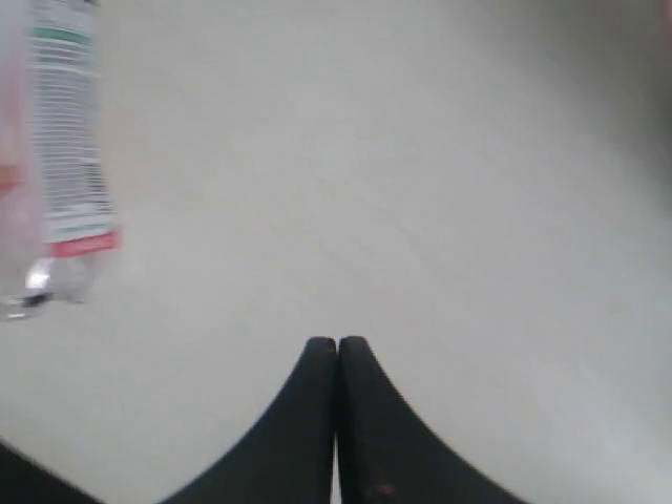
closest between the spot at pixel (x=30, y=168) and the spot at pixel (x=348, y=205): The spot at pixel (x=30, y=168)
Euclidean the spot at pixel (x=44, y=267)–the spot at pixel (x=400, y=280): 16.4 cm
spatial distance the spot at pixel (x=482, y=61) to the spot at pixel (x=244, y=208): 14.3 cm
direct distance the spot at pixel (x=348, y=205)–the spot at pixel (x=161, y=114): 10.6 cm
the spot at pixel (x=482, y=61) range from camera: 26.4 cm
